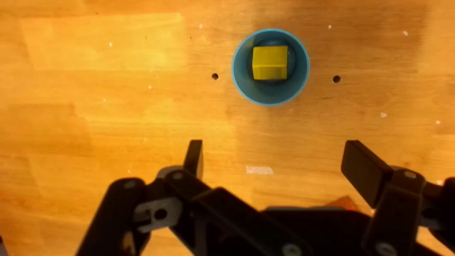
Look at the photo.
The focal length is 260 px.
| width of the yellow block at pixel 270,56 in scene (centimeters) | 4 |
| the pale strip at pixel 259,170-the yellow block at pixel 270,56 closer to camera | yellow block |
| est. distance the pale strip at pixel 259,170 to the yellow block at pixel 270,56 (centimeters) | 18 |
